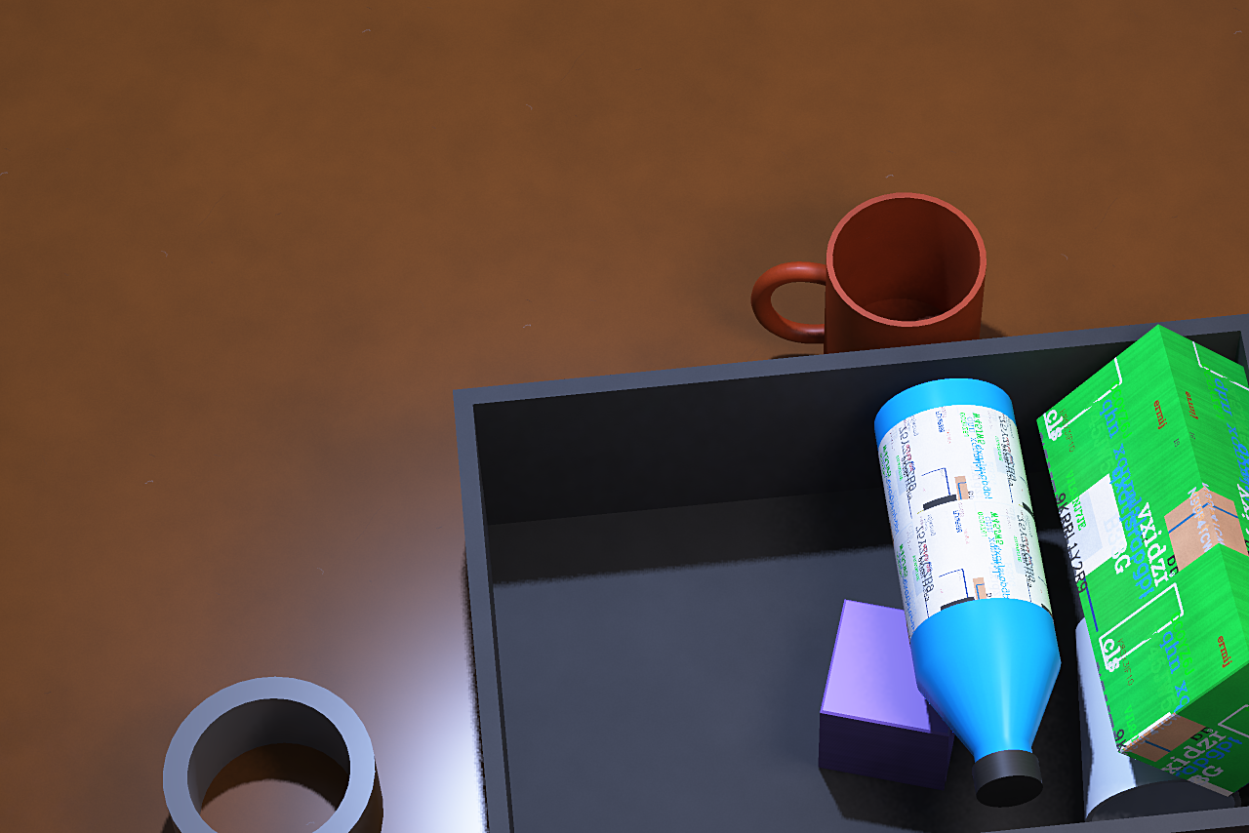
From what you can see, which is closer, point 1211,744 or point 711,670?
point 1211,744

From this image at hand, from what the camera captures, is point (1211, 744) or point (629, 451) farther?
point (629, 451)

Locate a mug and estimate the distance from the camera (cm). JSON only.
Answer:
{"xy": [888, 279], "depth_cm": 194.6}

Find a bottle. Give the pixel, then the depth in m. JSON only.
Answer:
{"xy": [971, 575], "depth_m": 1.738}

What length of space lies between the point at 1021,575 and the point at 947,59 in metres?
0.398

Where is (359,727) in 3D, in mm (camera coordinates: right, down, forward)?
(-124, 145, 1799)

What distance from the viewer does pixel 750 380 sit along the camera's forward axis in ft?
5.933

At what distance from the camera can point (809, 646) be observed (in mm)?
1864

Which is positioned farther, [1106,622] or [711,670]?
[711,670]

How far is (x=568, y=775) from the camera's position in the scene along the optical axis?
183.3cm

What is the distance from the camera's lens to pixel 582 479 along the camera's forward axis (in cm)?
187.3

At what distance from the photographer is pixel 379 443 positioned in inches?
76.09

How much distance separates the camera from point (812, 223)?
199.2 cm

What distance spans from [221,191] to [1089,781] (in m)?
0.565

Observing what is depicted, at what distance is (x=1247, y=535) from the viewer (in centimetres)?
172.2

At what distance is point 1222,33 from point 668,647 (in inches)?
18.43

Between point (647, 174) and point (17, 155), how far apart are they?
0.332m

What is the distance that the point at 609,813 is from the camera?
1822mm

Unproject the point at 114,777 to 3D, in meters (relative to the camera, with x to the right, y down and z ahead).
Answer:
(-0.244, 0.173, 1.842)
